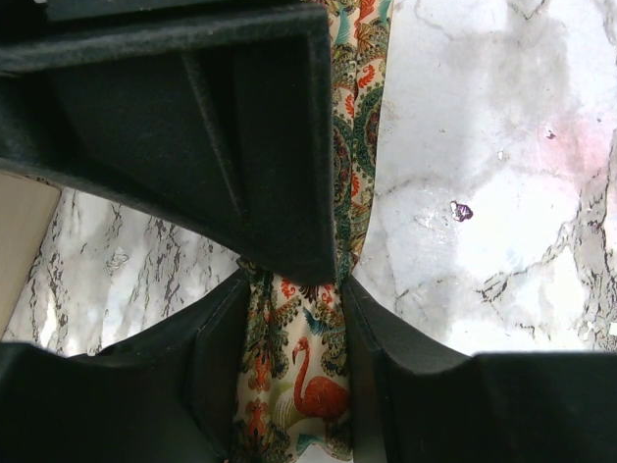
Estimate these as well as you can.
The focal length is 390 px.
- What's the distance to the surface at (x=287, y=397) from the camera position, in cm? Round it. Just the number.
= 12
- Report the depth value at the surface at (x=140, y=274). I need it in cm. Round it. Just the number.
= 16
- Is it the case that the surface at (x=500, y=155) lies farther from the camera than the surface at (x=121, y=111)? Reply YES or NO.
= YES
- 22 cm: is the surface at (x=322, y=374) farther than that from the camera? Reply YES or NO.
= NO
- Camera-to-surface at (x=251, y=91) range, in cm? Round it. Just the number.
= 7
